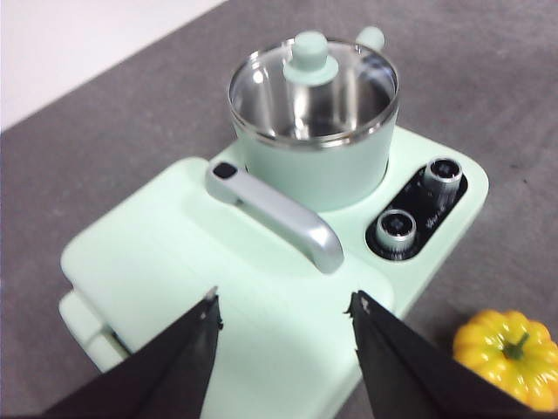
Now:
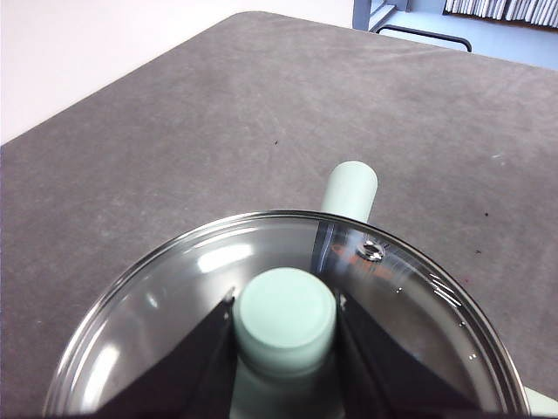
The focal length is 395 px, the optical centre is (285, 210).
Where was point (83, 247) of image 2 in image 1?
[215, 92]
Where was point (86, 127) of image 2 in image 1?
[213, 26]
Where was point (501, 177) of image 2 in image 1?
[498, 65]
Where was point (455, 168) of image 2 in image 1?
[465, 58]
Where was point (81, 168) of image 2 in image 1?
[211, 51]
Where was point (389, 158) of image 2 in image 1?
[418, 50]
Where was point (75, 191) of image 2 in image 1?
[208, 64]
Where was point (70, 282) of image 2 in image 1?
[209, 108]
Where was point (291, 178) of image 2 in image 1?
hidden
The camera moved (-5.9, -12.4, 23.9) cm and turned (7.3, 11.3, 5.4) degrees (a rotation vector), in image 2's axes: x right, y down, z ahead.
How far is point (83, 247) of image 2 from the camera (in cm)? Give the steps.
Same point in image 1: (215, 92)
Lens distortion: small
Without the rotation = (215, 92) rotated by (-7.3, -11.3, -5.4) degrees = (125, 151)
Parallax in y = 151 - 247 = -96 px
Pixels from centre = 151 - 210 = -59 px
Depth = (focal length · move down - pixels from centre · move ahead) / parallax = (395 · (-12.4) - (-59) · 23.9) / (-96) = (-4898 - (-1410.1)) / (-96) = -3487.9 / (-96) = 36.3 cm
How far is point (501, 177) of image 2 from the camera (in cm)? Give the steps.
Same point in image 1: (498, 65)
Lens distortion: small
Without the rotation = (498, 65) rotated by (-7.3, -11.3, -5.4) degrees = (390, 115)
Parallax in x = 390 - 501 = -111 px
Pixels from centre = 390 - 285 = 105 px
Depth = (focal length · move right - pixels from centre · move ahead) / parallax = (395 · (-5.9) - 105 · 23.9) / (-111) = (-2330.5 - 2509.5) / (-111) = -4840 / (-111) = 43.6 cm
